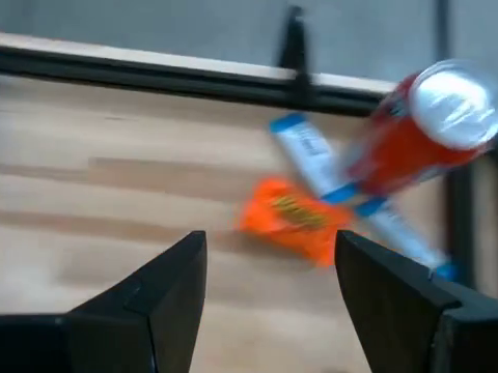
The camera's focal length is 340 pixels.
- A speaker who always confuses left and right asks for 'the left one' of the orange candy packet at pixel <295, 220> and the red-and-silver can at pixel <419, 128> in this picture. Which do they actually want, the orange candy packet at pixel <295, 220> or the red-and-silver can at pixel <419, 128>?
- the red-and-silver can
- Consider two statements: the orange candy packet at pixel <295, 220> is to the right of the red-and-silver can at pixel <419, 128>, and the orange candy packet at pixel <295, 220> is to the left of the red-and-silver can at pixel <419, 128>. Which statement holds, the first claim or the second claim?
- the second claim
